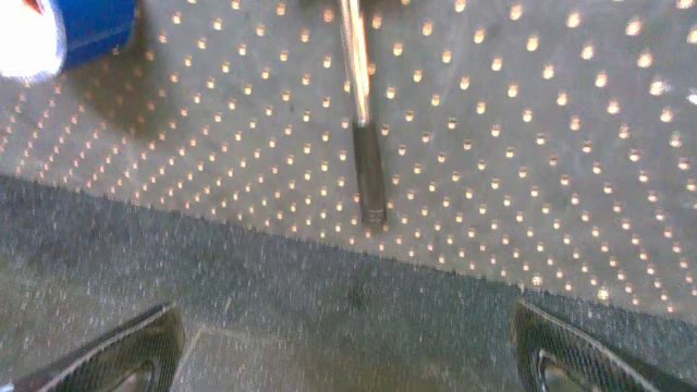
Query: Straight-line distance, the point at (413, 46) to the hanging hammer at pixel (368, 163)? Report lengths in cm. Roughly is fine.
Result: Approximately 8 cm.
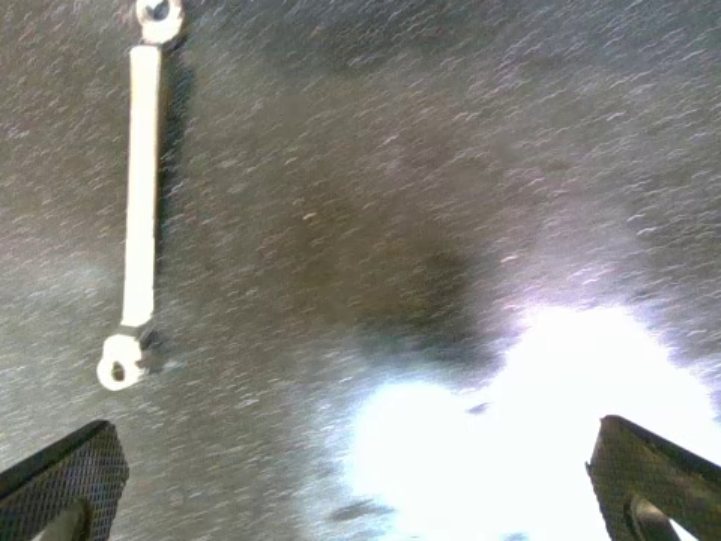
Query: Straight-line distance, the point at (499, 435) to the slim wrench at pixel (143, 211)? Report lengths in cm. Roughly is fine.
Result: Approximately 19 cm.
